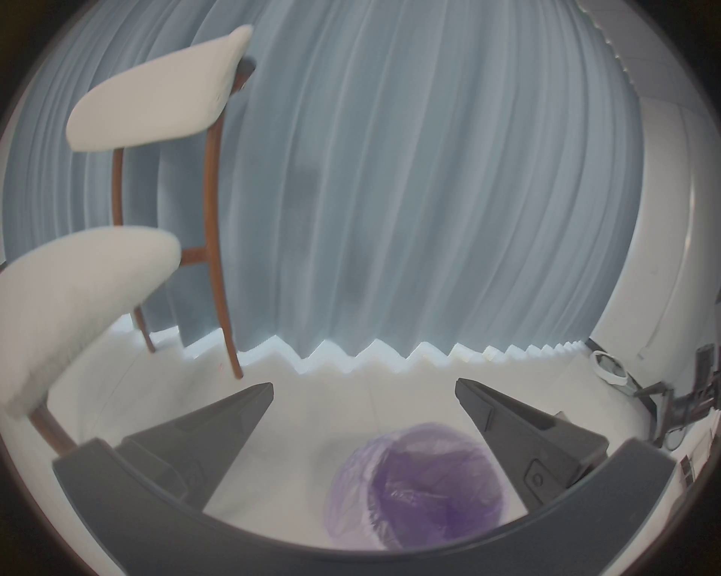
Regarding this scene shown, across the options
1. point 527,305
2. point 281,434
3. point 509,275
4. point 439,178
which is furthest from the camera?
point 527,305

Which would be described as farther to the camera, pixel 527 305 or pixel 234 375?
pixel 527 305

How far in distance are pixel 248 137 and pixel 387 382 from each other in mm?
803

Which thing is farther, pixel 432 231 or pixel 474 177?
pixel 432 231

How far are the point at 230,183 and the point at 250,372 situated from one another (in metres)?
0.53

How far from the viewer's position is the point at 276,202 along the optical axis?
46.5 cm

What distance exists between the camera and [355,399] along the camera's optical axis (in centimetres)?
54.5

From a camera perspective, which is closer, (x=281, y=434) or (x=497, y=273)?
(x=281, y=434)

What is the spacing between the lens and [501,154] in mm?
457

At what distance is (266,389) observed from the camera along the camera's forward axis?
82mm

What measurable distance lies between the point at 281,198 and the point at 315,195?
13.8 centimetres

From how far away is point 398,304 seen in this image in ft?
2.20

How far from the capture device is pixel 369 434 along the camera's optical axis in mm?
448

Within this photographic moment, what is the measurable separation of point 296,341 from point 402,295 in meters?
0.38

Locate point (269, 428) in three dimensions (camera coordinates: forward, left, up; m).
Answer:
(0.396, 0.233, -0.352)

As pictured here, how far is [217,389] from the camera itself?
0.43 metres

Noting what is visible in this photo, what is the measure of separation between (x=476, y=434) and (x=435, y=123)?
3.089 feet

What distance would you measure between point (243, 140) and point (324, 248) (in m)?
0.32

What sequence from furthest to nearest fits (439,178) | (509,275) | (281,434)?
(509,275), (439,178), (281,434)

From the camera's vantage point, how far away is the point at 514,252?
2.024ft

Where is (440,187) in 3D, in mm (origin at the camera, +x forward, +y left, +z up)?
(493, -225, 290)

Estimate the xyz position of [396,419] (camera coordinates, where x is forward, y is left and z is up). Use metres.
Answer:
(0.506, -0.104, -0.386)

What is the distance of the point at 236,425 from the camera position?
0.06 m
